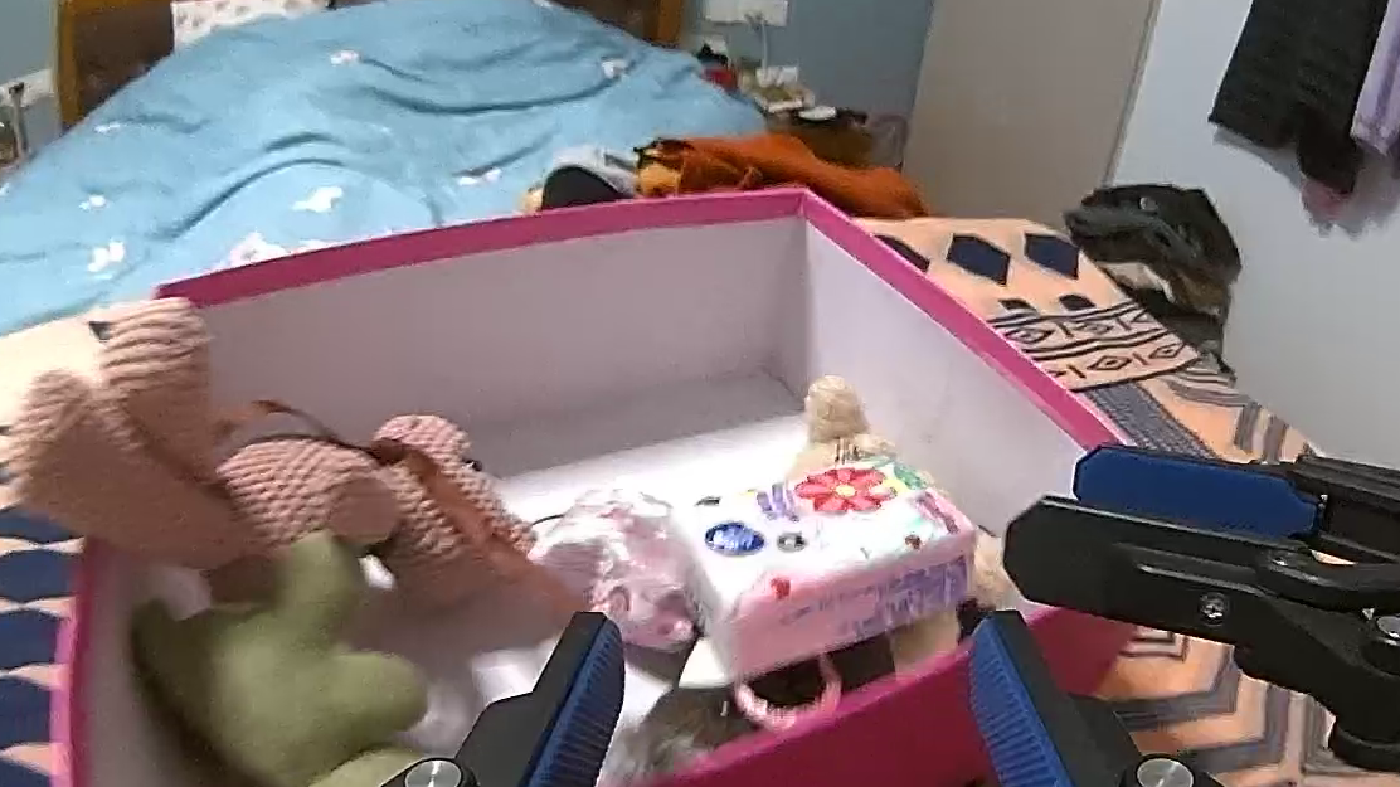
Question: If the robot grabbed the flowered tissue pack when it meant to grab the pink knitted plush at column 267, row 476, did it err to the left or right?
Answer: Right.

Question: If the flowered tissue pack is pushed straight away from the green plush at column 292, row 678, which way does the flowered tissue pack slide in the image, right or left?
Answer: Right.

Question: A scan reads the image's pixels row by row starting from the top. Which does it reach first, the pink knitted plush at column 267, row 476 or the green plush at column 292, row 678?
Answer: The pink knitted plush.

